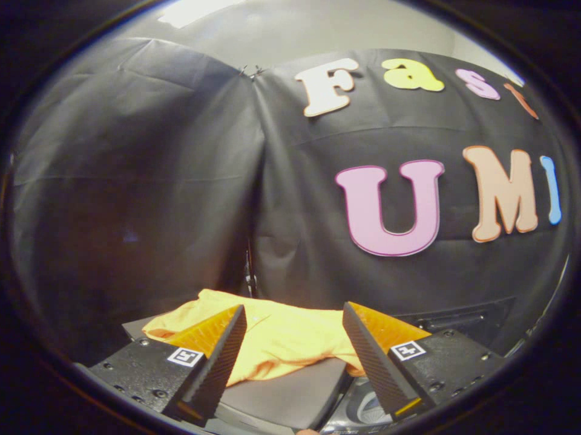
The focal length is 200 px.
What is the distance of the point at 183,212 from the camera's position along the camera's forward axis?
1.584ft

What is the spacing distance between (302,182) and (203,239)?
36.0cm

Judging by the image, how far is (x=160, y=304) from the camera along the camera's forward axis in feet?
1.279

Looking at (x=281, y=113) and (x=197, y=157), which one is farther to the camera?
(x=281, y=113)

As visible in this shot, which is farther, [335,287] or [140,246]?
[335,287]

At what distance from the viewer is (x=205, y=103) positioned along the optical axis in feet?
1.739

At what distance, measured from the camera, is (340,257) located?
0.587 m

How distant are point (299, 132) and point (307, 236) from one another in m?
0.407

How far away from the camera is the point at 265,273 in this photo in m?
0.646

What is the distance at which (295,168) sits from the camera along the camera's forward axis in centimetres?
62.9

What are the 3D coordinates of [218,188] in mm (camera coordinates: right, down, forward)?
(-216, -100, 566)

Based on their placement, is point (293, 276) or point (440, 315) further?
point (293, 276)

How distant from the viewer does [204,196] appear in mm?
536

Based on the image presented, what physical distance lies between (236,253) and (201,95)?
0.647m

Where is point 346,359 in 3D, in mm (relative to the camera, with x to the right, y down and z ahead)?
(69, 204, 179)

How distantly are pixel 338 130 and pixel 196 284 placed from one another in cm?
67.5

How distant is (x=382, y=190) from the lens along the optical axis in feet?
1.642
